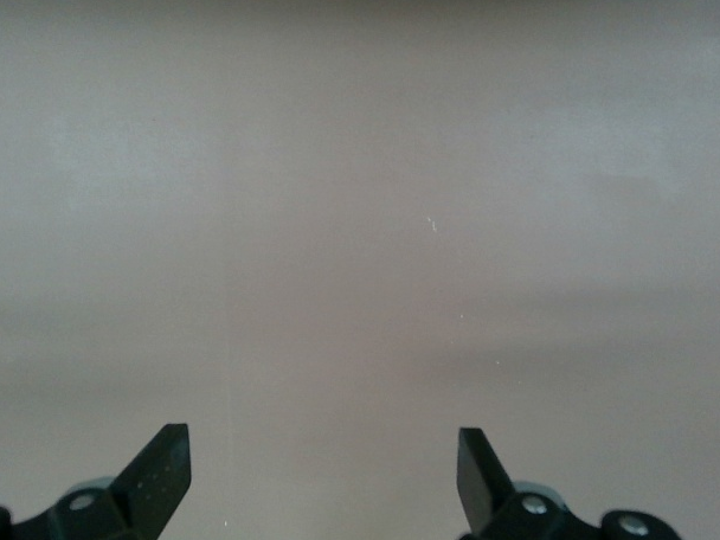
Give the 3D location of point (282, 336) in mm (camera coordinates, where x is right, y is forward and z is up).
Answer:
(-100, 588, -86)

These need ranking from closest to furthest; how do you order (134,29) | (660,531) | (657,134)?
(660,531)
(134,29)
(657,134)

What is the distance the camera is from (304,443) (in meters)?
0.608

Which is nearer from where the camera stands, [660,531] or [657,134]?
[660,531]

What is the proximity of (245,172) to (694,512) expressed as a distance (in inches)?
30.07

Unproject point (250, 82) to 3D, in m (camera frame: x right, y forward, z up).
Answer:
(-0.131, 0.546, 0.225)

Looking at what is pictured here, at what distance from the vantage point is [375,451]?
2.010 ft

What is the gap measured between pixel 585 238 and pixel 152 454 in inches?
22.82

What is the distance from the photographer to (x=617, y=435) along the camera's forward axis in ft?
2.032

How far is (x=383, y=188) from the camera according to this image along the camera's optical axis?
568mm

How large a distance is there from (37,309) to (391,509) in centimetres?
53.3

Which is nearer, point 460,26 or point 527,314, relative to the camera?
point 460,26

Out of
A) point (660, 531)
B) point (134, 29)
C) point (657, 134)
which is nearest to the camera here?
point (660, 531)

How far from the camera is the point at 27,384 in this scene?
586mm

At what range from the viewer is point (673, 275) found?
0.593 meters

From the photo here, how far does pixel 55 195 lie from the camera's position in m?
0.557

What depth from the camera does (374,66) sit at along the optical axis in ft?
1.799

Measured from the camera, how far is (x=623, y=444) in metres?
0.621

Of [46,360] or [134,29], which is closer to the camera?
[134,29]

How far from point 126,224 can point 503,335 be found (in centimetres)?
49.9

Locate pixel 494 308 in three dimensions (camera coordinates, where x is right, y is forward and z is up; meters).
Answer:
(0.173, 0.592, -0.050)

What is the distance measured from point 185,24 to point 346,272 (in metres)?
0.352

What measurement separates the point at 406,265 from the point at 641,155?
32.5 centimetres
